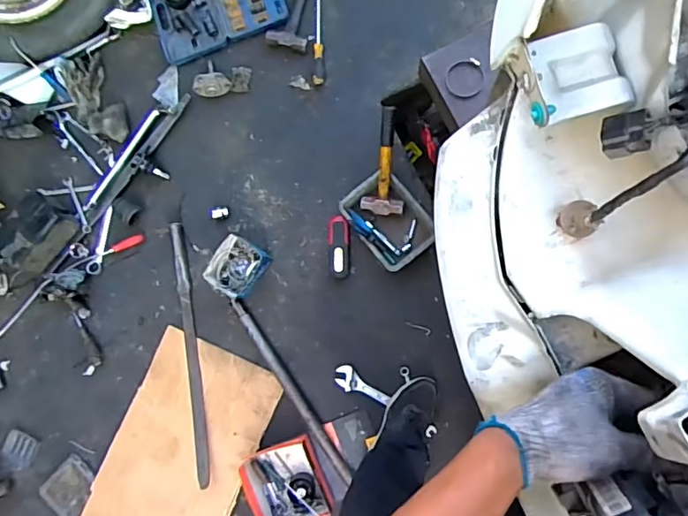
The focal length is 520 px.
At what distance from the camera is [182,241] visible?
59.43 inches

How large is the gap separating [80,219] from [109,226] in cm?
8.1

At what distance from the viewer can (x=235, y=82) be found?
1535 millimetres

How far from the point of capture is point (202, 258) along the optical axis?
4.979 ft

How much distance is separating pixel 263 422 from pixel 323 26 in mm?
1159

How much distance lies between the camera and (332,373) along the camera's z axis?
1467mm

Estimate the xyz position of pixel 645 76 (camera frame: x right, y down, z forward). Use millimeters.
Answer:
(241, -145, 417)

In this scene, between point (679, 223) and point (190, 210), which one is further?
point (190, 210)

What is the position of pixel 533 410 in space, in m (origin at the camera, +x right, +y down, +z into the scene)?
(0.165, 0.133, 0.455)

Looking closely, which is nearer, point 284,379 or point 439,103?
point 439,103

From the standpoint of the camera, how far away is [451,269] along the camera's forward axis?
63.4 cm

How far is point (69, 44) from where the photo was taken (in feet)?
5.089

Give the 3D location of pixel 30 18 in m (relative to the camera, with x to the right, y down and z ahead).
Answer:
(-0.888, -0.679, 1.478)

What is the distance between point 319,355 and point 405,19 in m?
1.000

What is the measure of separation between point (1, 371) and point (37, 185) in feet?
1.890

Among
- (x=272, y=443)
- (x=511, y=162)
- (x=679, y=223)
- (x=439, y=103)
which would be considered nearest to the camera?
(x=679, y=223)

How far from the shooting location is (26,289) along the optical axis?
1640 mm

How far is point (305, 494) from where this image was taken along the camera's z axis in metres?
1.429

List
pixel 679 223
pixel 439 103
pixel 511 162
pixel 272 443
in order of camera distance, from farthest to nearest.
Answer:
1. pixel 272 443
2. pixel 439 103
3. pixel 511 162
4. pixel 679 223

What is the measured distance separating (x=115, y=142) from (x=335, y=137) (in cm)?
67.3

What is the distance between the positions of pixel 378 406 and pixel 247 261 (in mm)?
543

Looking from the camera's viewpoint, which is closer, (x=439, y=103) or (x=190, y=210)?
(x=439, y=103)

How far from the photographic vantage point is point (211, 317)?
1.504m
